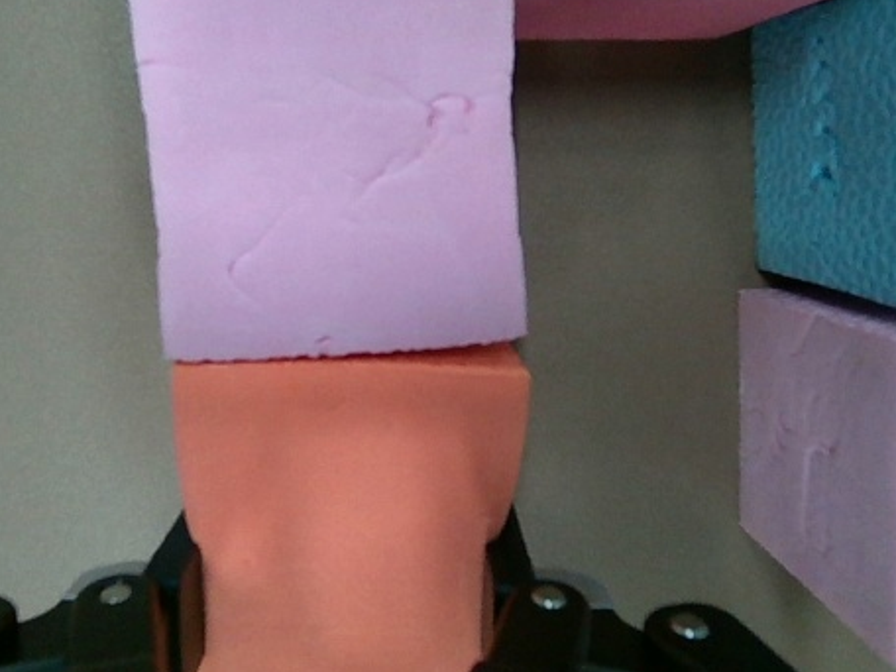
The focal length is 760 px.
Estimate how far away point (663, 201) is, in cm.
18.5
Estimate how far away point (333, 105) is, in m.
0.119
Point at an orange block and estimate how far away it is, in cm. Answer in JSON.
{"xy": [350, 525], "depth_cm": 13.2}
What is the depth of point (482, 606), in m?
0.135
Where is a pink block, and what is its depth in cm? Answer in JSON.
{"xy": [335, 150], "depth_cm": 12.0}
